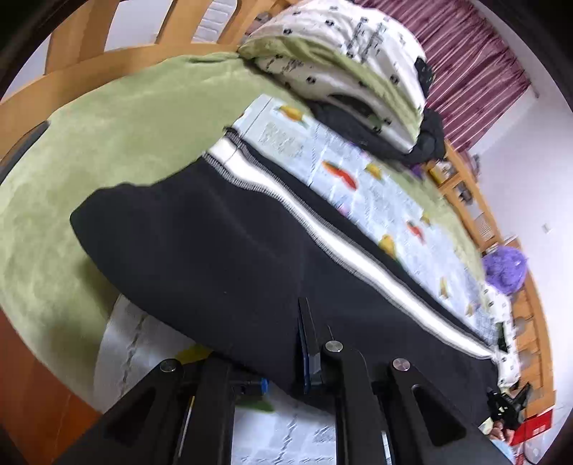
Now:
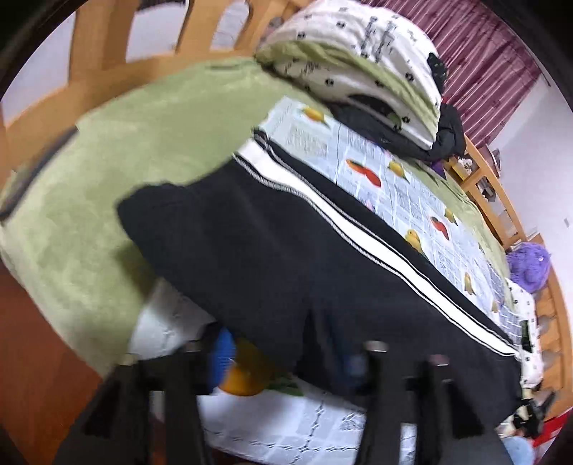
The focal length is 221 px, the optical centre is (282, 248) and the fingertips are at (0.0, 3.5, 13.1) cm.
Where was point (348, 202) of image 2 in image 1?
[322, 206]
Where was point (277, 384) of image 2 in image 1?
[248, 400]
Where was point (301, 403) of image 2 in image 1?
[272, 418]
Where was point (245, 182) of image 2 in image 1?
[218, 183]
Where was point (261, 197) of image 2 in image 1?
[235, 199]
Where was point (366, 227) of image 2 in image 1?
[342, 231]
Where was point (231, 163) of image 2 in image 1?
[200, 162]
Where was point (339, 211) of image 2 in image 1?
[314, 215]
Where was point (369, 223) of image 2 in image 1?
[344, 227]
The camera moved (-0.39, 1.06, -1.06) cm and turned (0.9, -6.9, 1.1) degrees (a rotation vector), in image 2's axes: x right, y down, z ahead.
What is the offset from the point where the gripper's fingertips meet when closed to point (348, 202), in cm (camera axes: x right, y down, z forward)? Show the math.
In image 1: (322, 206)
Lens distortion: small
With the camera's turn undone = (322, 206) rotated by (-0.9, 6.9, -1.1) degrees = (349, 207)
Parallax in y = 207 - 202 = 5 px, too small to triangulate
Depth by eye ≈ 26.5 cm
Right of the camera ≈ 8.3 cm
Down from the camera ≈ -5.7 cm
Offset = (right, down, depth) - fingertips = (8.3, -5.7, 26.5) - (0.0, 3.5, 13.1) = (8.3, -9.2, 13.4) cm
Between the fingers? no
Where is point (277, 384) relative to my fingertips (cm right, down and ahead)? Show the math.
In image 1: (248, 400)
Lens distortion: too large to triangulate
Depth by eye ≈ 13.8 cm
Right of the camera ≈ -0.4 cm
Down from the camera ≈ 9.9 cm
Offset = (right, down, depth) - fingertips = (-0.4, 9.9, 13.8) - (0.0, 3.5, 13.1) = (-0.4, 6.4, 0.7) cm
Between the fingers? no
